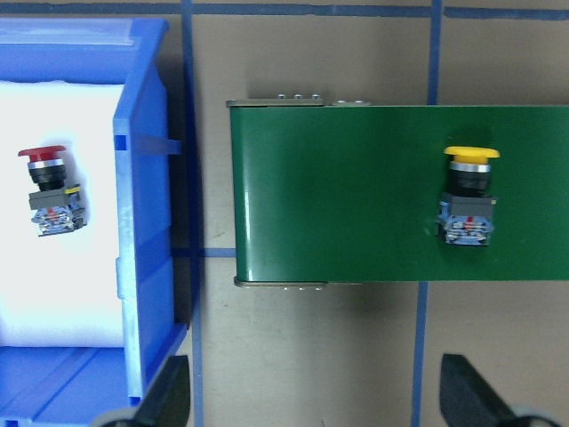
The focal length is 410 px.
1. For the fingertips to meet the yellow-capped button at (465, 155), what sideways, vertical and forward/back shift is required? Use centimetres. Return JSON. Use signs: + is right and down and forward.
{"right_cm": 13.0, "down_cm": -8.6, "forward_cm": 18.3}
